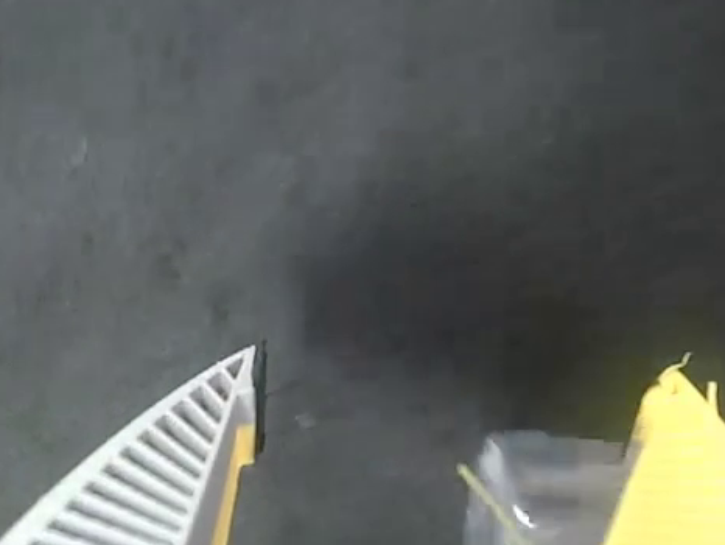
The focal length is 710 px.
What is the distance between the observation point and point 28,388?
154 mm

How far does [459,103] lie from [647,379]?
0.065 m

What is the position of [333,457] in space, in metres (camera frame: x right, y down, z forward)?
(-0.006, 0.040, 0.152)

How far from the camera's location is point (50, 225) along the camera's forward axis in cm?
14.2

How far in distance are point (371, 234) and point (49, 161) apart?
6.5 centimetres

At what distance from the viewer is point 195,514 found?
3.66 inches

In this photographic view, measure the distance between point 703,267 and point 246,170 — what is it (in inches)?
3.42

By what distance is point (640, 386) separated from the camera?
0.461 feet

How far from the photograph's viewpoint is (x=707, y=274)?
0.436 feet

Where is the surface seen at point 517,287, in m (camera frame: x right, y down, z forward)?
(0.030, 0.003, 0.137)

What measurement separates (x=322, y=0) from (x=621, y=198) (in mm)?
64

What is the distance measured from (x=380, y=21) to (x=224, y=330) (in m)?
0.068

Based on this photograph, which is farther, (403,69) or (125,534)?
(403,69)

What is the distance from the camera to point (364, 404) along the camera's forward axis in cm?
14.7

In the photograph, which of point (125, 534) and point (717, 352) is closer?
point (125, 534)

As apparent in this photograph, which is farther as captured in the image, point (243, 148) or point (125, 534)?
point (243, 148)

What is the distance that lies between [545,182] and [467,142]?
16 mm

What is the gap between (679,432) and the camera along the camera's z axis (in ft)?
0.371

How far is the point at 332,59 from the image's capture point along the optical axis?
128 mm

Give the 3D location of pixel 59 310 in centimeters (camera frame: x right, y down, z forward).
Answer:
(-6.4, 0.8, 14.8)

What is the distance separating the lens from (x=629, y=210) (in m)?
0.131
